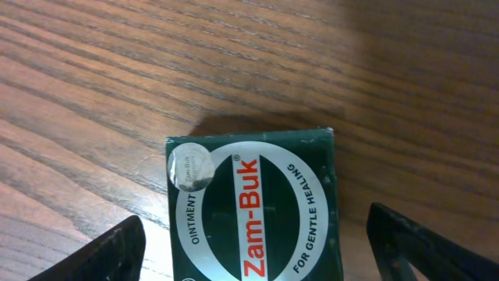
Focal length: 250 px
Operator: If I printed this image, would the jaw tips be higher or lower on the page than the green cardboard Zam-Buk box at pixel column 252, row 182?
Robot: lower
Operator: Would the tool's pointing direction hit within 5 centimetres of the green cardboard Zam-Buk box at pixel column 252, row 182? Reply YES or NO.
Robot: YES
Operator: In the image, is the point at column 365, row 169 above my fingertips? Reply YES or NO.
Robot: YES
